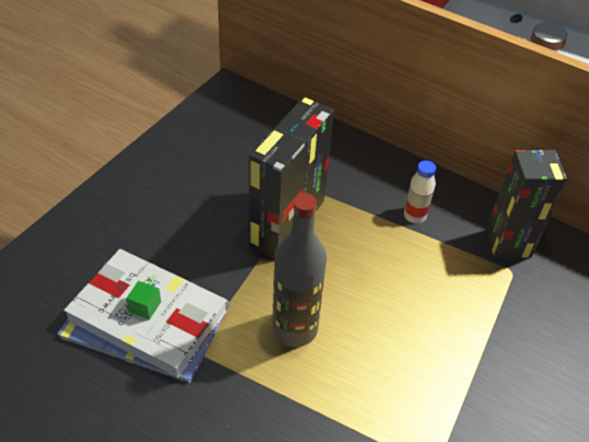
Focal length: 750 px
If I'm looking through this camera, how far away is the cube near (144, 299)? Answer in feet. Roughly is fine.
4 feet
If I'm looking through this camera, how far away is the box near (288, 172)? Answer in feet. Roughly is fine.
4 feet
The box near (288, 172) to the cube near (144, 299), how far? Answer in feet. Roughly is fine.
1 foot
